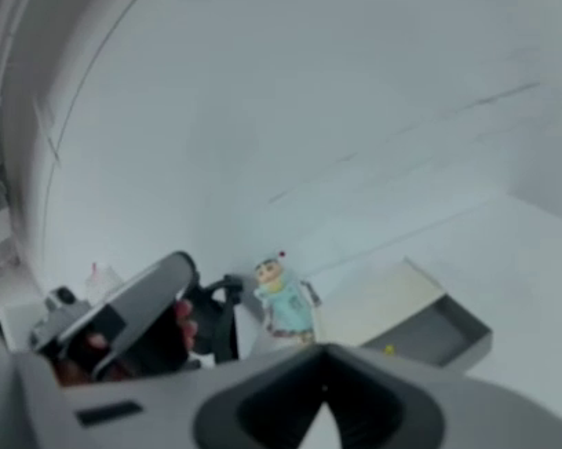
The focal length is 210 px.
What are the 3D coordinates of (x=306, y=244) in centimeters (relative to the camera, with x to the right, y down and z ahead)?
(9.0, 7.1, 73.6)

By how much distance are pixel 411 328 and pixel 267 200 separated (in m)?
0.570

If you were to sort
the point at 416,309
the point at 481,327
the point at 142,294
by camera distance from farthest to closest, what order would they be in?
the point at 416,309, the point at 481,327, the point at 142,294

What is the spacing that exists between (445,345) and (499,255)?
0.831 ft

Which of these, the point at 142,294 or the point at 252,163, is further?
the point at 252,163

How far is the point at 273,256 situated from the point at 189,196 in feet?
1.683

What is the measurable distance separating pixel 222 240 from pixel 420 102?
2.731 feet

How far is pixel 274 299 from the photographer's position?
1.496 ft

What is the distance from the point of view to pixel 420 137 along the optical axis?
485mm

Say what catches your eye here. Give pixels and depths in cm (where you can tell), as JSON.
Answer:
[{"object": "counter", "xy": [540, 255]}, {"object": "box", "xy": [452, 335], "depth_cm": 23.7}]

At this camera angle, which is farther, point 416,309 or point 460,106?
point 460,106

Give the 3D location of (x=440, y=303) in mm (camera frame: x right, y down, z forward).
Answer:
(277, 139, 281)

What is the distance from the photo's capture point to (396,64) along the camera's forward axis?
439 mm

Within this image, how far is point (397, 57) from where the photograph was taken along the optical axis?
1.410 feet

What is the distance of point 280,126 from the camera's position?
0.613 meters

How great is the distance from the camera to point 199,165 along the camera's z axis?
0.750m

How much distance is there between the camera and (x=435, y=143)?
474 mm

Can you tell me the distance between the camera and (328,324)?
365 mm
